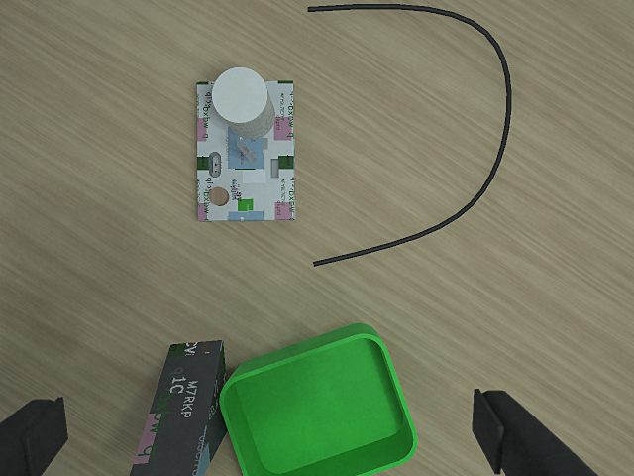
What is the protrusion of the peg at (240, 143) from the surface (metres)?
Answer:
About 0.063m
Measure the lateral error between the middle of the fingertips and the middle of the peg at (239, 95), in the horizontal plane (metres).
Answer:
About 0.151m
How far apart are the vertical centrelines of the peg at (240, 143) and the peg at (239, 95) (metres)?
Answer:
About 0.034m
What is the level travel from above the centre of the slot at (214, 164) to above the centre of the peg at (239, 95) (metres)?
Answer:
About 0.048m
